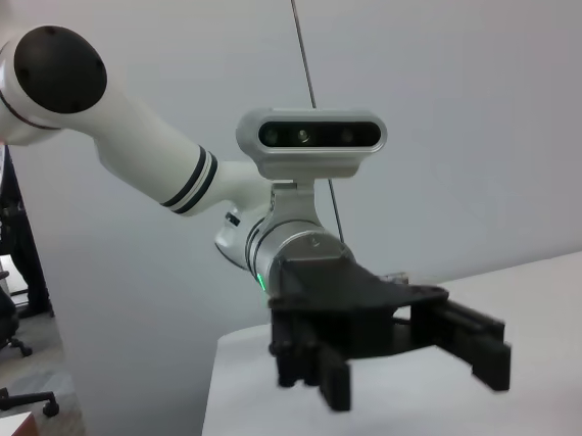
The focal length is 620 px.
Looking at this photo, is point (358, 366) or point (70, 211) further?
point (70, 211)

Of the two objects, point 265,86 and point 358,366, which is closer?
point 358,366

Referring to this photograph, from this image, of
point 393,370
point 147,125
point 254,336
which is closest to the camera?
point 147,125

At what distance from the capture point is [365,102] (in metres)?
0.82

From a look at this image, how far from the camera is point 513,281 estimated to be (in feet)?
2.58

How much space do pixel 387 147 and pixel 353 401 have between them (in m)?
0.40

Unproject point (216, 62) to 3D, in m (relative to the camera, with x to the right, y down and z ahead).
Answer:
(-0.096, -0.203, 0.807)

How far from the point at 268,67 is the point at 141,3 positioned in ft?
0.59

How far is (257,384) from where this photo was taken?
2.058 feet

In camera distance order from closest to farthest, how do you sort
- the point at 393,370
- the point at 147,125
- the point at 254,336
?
the point at 147,125 < the point at 393,370 < the point at 254,336

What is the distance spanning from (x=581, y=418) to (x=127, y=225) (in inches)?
23.02

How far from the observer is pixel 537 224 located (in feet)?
2.80

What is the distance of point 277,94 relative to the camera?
2.678ft

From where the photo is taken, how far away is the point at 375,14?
809 mm

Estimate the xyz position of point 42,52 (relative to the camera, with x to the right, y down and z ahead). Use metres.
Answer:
(-0.166, -0.111, 0.418)

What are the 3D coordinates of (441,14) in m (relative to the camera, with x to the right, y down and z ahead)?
(0.198, -0.267, 0.812)

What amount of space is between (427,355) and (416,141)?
0.33 m

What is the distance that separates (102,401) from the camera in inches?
33.61

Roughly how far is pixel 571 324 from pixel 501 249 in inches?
9.93

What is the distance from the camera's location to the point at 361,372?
603 millimetres

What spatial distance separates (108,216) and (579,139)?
0.64 metres

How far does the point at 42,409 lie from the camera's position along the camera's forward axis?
2777 mm

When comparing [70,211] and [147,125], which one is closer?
[147,125]
